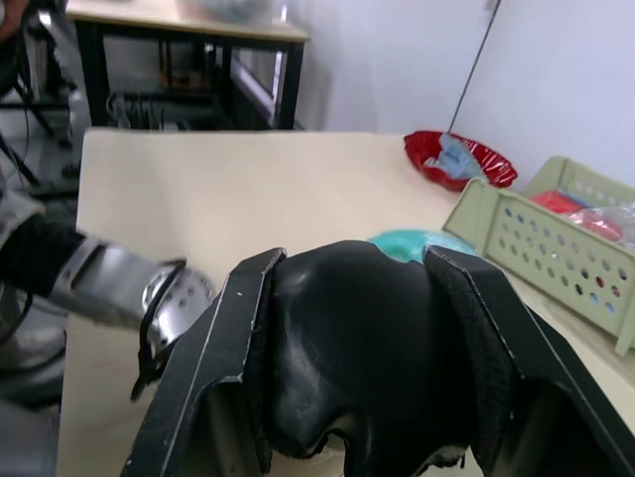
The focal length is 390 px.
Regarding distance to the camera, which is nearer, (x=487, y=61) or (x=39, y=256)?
(x=39, y=256)

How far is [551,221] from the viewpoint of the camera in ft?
1.572

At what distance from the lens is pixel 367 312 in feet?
0.245

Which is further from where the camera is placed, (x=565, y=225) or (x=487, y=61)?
(x=487, y=61)

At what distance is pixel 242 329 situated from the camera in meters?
0.066

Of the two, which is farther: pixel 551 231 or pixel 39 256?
pixel 551 231

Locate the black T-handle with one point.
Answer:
(351,368)

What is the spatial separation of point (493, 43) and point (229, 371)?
41.04 inches

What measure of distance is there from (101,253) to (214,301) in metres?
0.286

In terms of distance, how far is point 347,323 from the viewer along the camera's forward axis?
0.073 m

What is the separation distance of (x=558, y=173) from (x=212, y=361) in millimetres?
757

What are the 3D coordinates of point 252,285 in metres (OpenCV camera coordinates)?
(-0.013, 0.010, 0.077)

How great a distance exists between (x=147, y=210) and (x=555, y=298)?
56.3 cm

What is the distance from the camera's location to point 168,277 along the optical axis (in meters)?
0.313

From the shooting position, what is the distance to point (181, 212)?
0.552 m

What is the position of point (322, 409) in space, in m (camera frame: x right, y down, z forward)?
(0.000, 0.029, 0.065)

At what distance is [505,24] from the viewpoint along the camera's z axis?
86.3 cm

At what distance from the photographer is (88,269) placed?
302 mm
